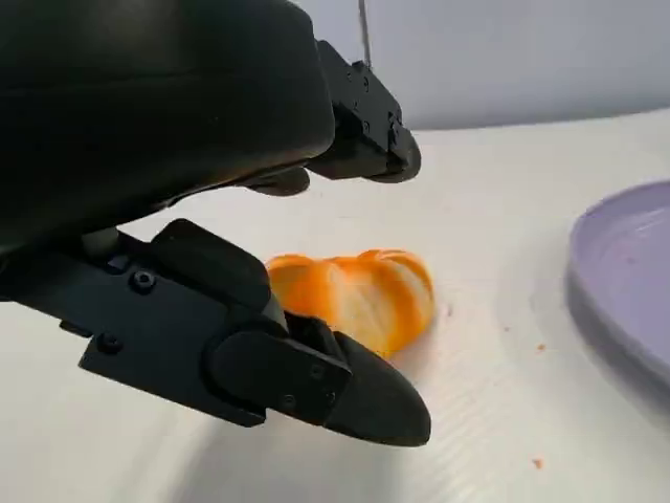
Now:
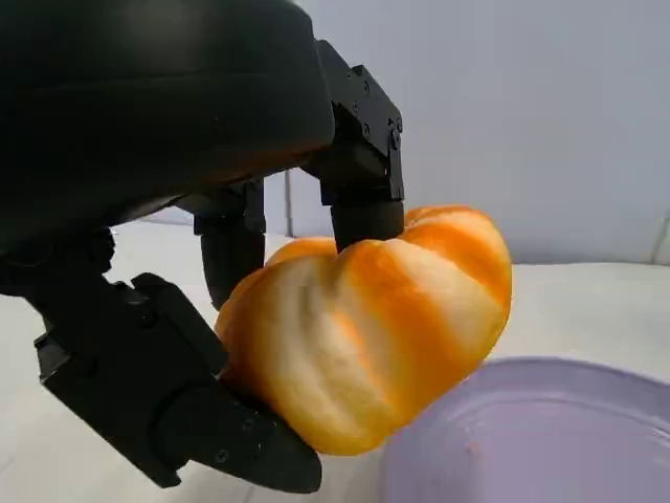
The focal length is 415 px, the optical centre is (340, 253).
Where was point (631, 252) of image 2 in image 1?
out of view
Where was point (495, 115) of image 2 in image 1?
out of view
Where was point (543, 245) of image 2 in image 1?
[650, 98]
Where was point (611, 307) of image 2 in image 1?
out of view
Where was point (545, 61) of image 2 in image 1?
out of view
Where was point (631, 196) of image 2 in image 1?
out of view
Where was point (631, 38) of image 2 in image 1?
out of view
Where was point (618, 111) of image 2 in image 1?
out of view
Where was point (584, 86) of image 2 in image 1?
out of view
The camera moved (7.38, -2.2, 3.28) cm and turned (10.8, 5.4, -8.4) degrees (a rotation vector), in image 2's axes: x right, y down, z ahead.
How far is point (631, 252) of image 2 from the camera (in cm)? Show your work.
In image 1: out of view, so can't triangulate
Depth by eye ≈ 39.8 cm
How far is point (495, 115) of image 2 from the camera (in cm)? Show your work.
In image 1: out of view, so can't triangulate
Depth by eye ≈ 37.4 cm
